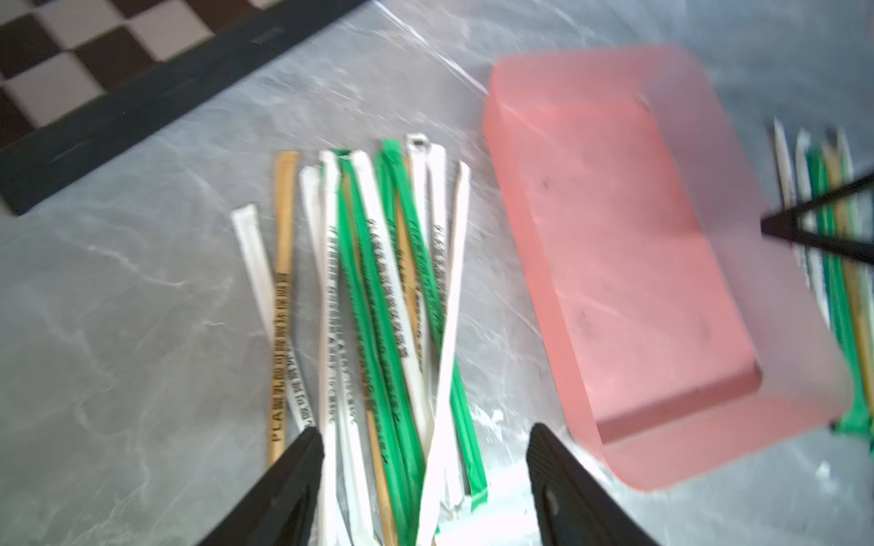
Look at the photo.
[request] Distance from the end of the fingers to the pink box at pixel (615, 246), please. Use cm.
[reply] 21.7 centimetres
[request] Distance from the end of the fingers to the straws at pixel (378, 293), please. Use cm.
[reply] 12.1 centimetres
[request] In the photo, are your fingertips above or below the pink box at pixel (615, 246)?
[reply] below
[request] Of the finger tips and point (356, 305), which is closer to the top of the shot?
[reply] point (356, 305)
